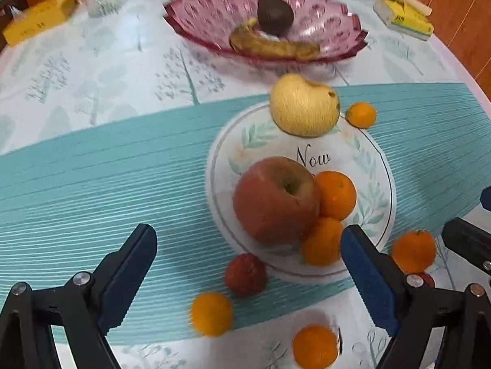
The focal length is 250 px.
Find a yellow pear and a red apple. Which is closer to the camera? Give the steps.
Yellow pear: at (304, 105), depth ≈ 22.1 cm
Red apple: at (276, 200), depth ≈ 16.4 cm
Compare the depths: 16.4 < 22.1
Answer: red apple
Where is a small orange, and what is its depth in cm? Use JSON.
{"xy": [211, 314], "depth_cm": 14.8}
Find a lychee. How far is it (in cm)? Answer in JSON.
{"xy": [246, 274], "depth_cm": 16.6}
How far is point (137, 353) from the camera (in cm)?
14.4
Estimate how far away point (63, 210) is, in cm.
19.8
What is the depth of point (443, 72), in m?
0.392
